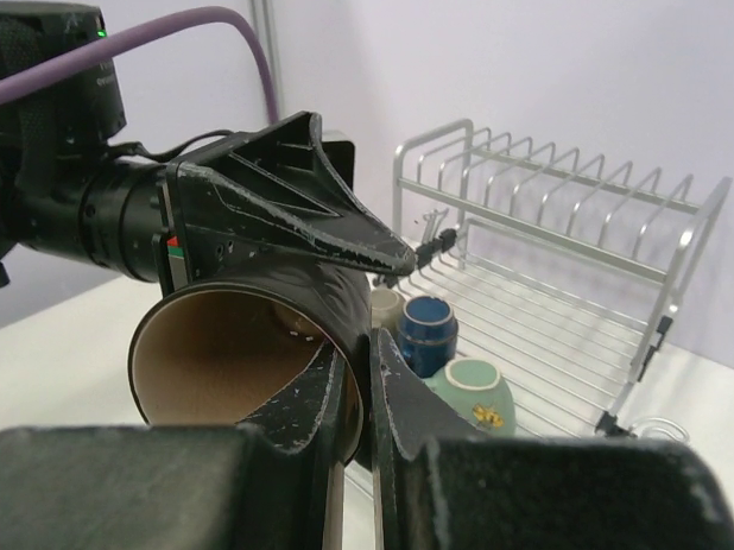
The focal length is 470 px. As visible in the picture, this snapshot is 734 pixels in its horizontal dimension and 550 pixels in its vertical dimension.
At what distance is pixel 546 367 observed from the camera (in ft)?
1.850

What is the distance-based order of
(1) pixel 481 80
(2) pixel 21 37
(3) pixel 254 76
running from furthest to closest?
(3) pixel 254 76, (1) pixel 481 80, (2) pixel 21 37

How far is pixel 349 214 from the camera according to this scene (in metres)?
0.170

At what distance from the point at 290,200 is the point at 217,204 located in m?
0.027

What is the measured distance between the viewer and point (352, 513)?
9.6 centimetres

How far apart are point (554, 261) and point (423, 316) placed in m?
0.292

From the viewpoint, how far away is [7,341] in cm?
62.8

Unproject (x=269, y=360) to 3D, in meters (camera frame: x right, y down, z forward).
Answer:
(-0.038, 0.033, 0.182)

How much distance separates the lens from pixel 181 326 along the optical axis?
0.472ft

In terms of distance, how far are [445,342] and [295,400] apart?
14.94 inches

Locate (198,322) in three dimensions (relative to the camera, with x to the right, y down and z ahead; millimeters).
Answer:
(-55, 15, 152)

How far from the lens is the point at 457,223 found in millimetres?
694

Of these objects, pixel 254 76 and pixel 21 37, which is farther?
pixel 254 76

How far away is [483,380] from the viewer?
0.413m

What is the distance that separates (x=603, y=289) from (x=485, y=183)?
21.6 centimetres

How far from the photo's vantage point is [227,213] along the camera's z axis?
154 millimetres

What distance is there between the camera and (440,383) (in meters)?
0.421

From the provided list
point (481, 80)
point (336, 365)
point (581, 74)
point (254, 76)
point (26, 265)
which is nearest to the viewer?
point (336, 365)

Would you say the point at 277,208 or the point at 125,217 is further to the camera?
the point at 125,217

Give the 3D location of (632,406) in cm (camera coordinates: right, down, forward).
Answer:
(29.7, 14.7, 51.2)

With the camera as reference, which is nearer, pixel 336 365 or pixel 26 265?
pixel 336 365

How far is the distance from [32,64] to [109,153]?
0.048 meters

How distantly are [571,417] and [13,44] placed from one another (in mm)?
540
